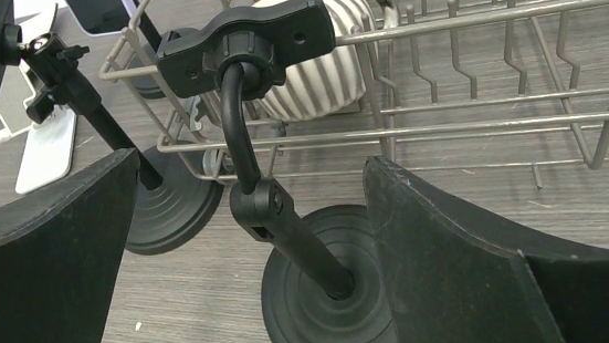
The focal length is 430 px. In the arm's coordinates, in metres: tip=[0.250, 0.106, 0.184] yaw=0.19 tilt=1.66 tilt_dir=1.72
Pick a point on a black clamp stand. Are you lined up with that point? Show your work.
Black clamp stand: pixel (329, 328)
Spot straight below the gripper: (271, 202)
Offset right in the picture ≈ -0.011 m (as if seen from straight overhead; perspective puts the point's pixel right of the landing spot)
Offset up in the picture ≈ -0.001 m
Picture right, in the arm's axes = (cos(yaw), sin(yaw)) = (cos(0.19), sin(0.19)) = (0.982, 0.189)
Picture up, in the arm's axes = (-sin(yaw), cos(yaw)) = (-0.189, 0.982)
Move = offset right × picture right + offset up × picture up = -0.011 × (0.982, 0.189) + (-0.001) × (-0.189, 0.982) = (-0.011, -0.003) m
Goal = tip + move = (0.250, 0.106) + (-0.011, -0.003) = (0.239, 0.103) m
Length of the move = √((-0.011)² + (-0.003)²) = 0.011 m
Lined up (within 0.02 m)? 0.011 < 0.02, so yes
